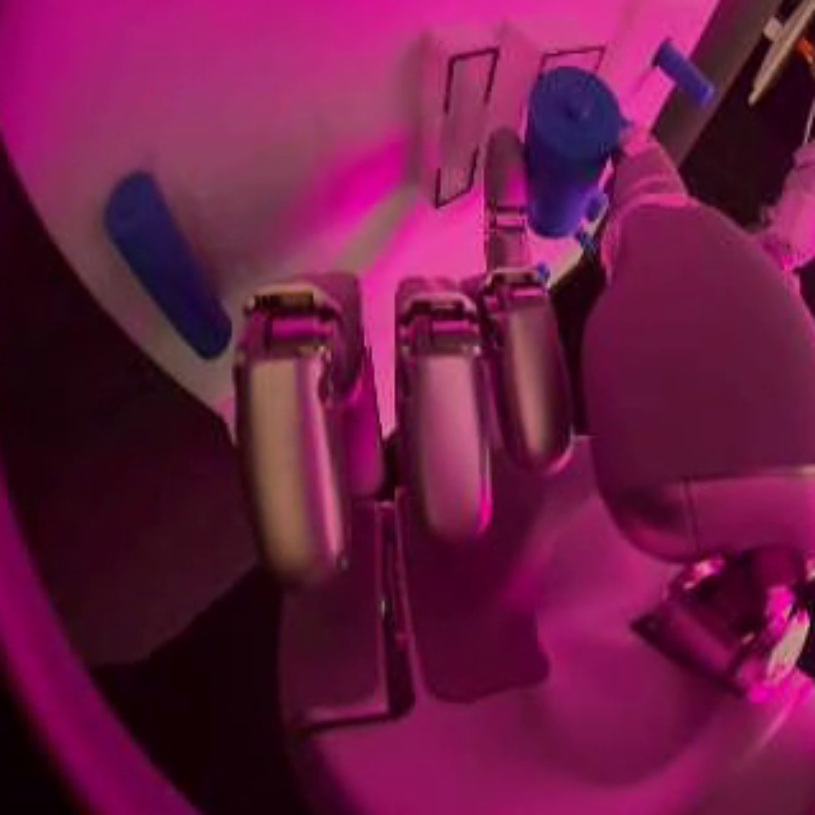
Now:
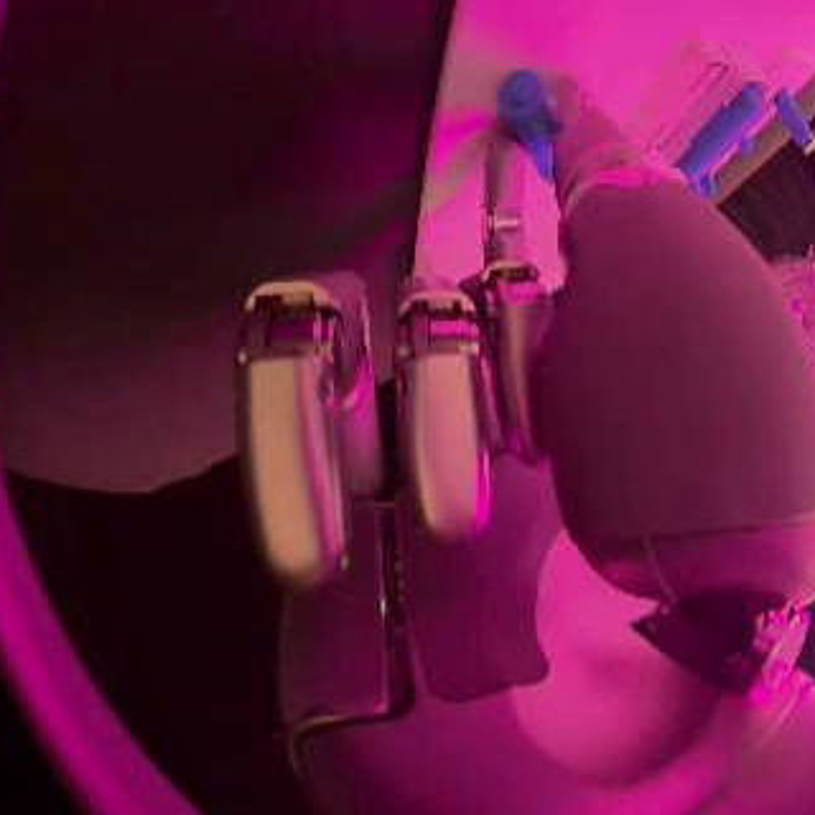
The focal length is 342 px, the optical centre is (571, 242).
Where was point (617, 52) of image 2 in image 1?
[285, 121]
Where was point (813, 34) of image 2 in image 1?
out of view
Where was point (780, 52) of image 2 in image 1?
out of view
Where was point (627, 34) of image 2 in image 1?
[281, 93]
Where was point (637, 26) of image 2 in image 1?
[289, 75]
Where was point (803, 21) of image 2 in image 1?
out of view
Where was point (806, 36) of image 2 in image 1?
out of view
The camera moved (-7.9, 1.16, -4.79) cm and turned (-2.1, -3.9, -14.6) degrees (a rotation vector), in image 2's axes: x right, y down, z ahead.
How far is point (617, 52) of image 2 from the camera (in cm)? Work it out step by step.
Match in image 1: (285, 121)
Lens distortion: too large to triangulate
Estimated depth ≈ 12.1 cm
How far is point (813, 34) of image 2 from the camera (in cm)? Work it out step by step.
Match in image 1: out of view, so can't triangulate
Estimated depth ≈ 21.3 cm
